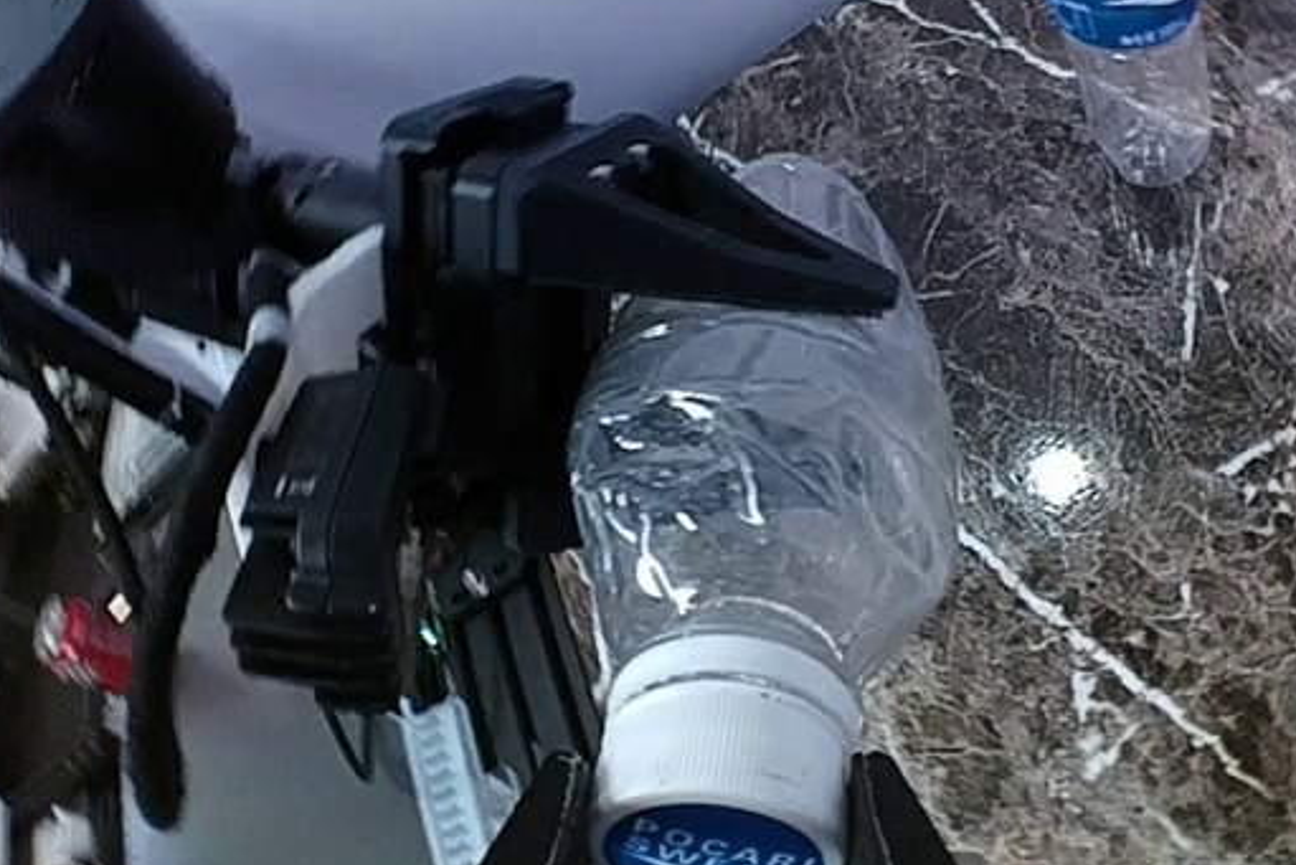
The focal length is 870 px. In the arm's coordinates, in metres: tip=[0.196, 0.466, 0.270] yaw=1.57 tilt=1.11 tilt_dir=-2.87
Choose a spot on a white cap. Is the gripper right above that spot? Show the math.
White cap: at (731, 731)
Spot straight below the gripper: (719, 793)
Gap right in the picture ~ 0.007 m
Gap up in the picture ~ 0.006 m
Picture right, in the arm's axes = (cos(yaw), sin(yaw)) = (cos(1.57), sin(1.57)) = (0.001, 1.000)
Picture up, in the arm's axes = (-sin(yaw), cos(yaw)) = (-1.000, 0.001)
Move = gap right * picture right + gap up * picture up = 0.007 * (0.001, 1.000) + 0.006 * (-1.000, 0.001) = (-0.006, 0.007) m
New position = tip + move = (0.196, 0.466) + (-0.006, 0.007) = (0.190, 0.473) m
Distance to move = sqrt((-0.006)**2 + 0.007**2) = 0.009 m
Lined up (within 0.02 m)? 0.009 < 0.02, so yes
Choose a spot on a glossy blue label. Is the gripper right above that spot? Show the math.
Glossy blue label: at (698, 858)
Spot straight below the gripper: (719, 793)
Gap right in the picture ~ 0.001 m
Gap up in the picture ~ -0.008 m
Picture right, in the arm's axes = (cos(yaw), sin(yaw)) = (cos(1.57), sin(1.57)) = (0.001, 1.000)
Picture up, in the arm's axes = (-sin(yaw), cos(yaw)) = (-1.000, 0.001)
Move = gap right * picture right + gap up * picture up = 0.001 * (0.001, 1.000) + (-0.008) * (-1.000, 0.001) = (0.008, 0.001) m
New position = tip + move = (0.196, 0.466) + (0.008, 0.001) = (0.204, 0.467) m
Distance to move = sqrt(0.008**2 + 0.001**2) = 0.008 m
Lined up (within 0.02 m)? 0.008 < 0.02, so yes
